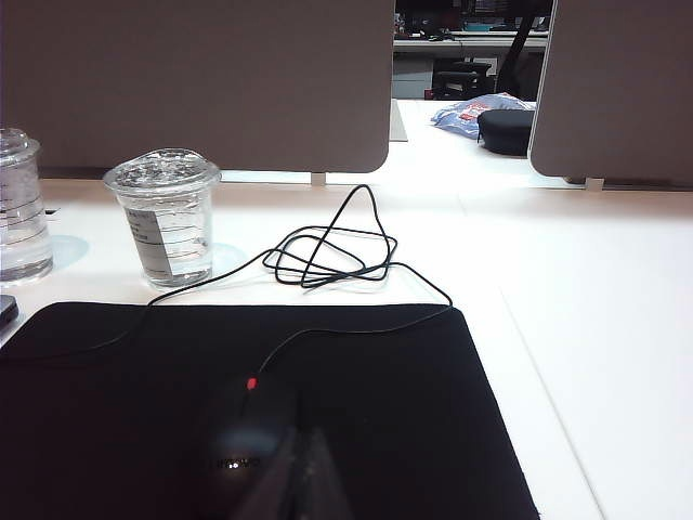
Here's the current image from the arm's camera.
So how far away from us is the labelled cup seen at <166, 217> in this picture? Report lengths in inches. 16.5 inches.
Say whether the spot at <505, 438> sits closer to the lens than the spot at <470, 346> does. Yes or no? Yes.
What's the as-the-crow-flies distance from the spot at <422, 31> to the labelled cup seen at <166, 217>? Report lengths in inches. 157.2 inches.
